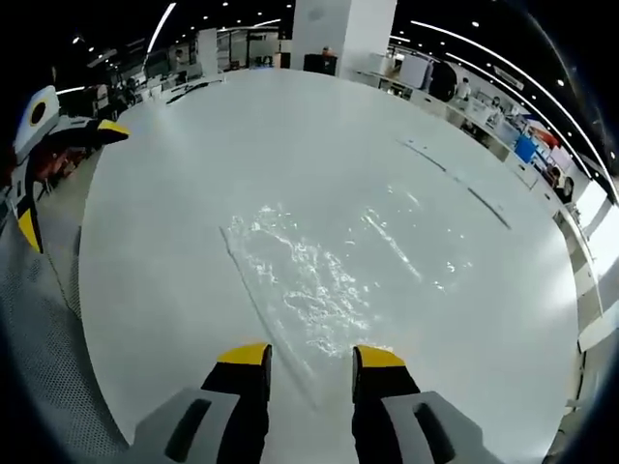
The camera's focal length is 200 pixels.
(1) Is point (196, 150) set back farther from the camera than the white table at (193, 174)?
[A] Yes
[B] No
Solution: [A]
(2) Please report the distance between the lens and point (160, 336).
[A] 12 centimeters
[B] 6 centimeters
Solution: [A]
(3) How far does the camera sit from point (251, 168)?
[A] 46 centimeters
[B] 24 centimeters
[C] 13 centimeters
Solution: [B]
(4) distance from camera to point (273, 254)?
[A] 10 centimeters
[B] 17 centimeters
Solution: [B]
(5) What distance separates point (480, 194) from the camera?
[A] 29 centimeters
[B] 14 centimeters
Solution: [A]
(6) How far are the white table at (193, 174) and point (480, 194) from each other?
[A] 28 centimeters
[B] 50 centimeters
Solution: [B]
